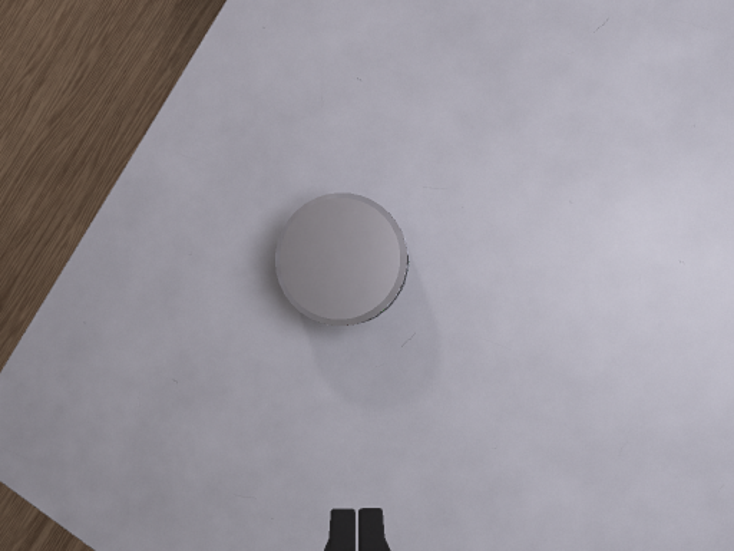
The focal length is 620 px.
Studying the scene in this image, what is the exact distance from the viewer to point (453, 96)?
423 mm

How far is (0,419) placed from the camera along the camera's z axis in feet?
1.47

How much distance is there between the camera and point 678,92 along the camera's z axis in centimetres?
40.6

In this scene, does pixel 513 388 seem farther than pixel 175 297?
No

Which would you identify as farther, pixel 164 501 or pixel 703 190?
pixel 164 501

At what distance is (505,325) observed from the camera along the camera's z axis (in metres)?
0.41

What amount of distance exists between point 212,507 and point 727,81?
1.459 feet

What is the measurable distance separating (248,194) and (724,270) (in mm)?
319

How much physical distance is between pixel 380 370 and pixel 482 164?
0.15 m

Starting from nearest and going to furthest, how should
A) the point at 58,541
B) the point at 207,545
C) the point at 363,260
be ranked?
the point at 363,260 < the point at 207,545 < the point at 58,541

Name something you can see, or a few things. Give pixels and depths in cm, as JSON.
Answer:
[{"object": "can", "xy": [341, 260], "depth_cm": 38.9}]

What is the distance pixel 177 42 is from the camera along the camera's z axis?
142.8 centimetres

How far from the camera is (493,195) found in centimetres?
41.6

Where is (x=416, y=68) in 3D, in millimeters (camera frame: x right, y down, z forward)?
(34, -143, 427)

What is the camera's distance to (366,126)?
0.43 meters

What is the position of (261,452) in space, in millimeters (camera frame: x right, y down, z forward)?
(-72, 121, 423)

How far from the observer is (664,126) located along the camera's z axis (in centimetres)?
40.6

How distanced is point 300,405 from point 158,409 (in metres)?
0.10
